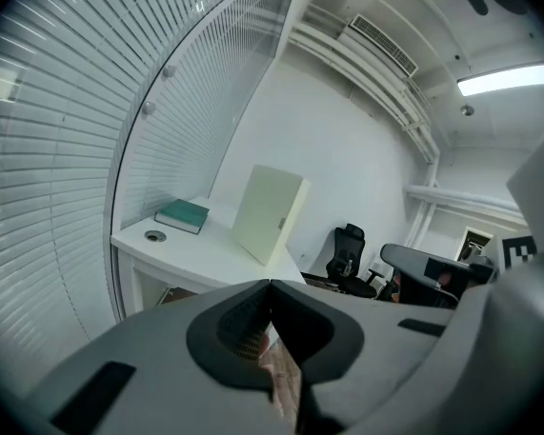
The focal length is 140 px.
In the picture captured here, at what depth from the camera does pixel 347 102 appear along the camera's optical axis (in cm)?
146.0

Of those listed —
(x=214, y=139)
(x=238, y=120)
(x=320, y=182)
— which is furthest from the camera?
(x=320, y=182)

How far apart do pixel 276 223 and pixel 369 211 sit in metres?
2.040

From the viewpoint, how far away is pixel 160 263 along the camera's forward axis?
11.30 inches

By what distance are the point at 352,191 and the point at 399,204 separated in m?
1.140

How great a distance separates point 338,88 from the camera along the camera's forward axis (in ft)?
4.605

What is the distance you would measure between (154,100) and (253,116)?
1256mm

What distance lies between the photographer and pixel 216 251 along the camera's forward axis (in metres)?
0.444

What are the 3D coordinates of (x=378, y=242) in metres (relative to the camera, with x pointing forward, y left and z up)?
(2.078, -1.772, -0.431)

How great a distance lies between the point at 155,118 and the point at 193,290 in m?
0.495

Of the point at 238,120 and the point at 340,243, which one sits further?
the point at 340,243

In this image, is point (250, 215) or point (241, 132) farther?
point (241, 132)

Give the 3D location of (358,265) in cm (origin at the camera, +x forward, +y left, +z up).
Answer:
(173.1, -116.0, -65.0)

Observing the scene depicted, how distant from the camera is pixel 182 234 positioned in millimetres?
437

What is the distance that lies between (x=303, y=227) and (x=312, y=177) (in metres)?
0.638

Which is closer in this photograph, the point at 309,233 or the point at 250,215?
the point at 250,215

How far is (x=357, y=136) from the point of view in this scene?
159.5cm

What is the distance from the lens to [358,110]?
151.7cm

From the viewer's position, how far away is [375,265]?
2160 millimetres

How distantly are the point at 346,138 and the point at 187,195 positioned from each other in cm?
188.3

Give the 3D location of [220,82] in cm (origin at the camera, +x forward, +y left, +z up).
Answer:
(51.2, 25.1, 66.1)

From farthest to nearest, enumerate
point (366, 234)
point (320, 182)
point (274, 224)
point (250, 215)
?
1. point (366, 234)
2. point (320, 182)
3. point (250, 215)
4. point (274, 224)

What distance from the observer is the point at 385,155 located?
1748 millimetres
